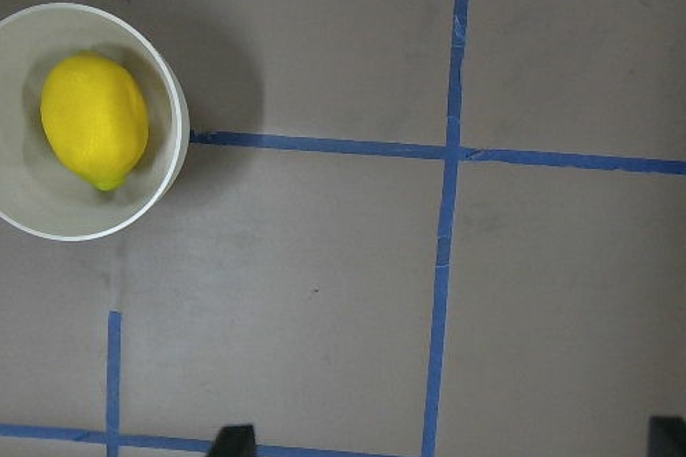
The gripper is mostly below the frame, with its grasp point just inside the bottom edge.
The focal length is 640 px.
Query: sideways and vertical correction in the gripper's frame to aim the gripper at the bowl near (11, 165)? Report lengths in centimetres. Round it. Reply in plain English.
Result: To center the bowl near (11, 165) on the tool axis, the gripper moves 28 centimetres left and 5 centimetres up.
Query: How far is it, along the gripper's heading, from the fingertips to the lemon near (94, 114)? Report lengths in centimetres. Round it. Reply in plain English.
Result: In the pointing direction, the distance still to close between the jaws and the lemon near (94, 114) is 27 centimetres.
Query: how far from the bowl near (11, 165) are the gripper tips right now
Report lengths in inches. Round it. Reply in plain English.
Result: From the end effector fingertips to the bowl near (11, 165) it is 16 inches.
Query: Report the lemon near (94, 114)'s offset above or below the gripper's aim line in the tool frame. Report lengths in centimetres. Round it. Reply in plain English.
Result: The TCP, moving up or down in the gripper's frame to center on the lemon near (94, 114), needs to go 9 centimetres up.
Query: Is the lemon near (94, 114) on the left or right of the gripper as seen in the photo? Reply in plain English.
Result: The lateral correction needed for the lemon near (94, 114) is to the left.
